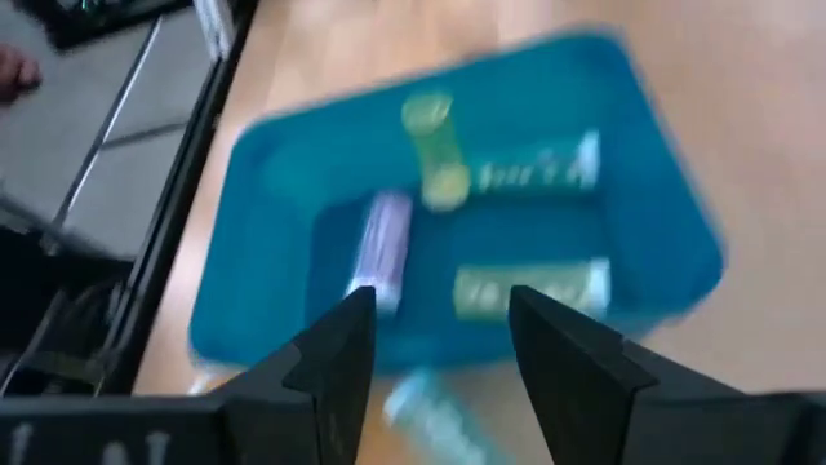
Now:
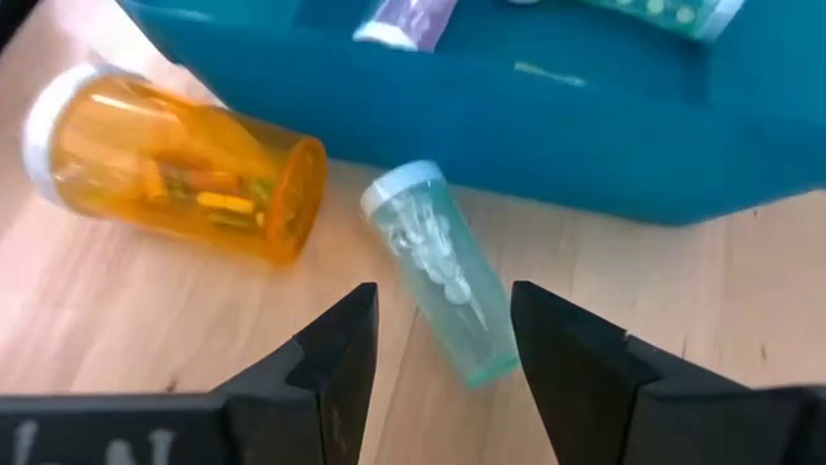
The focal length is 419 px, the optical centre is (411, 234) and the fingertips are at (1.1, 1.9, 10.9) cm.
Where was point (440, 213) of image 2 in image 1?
[441, 400]
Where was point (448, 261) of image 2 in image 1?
[457, 439]
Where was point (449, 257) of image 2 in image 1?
[457, 435]
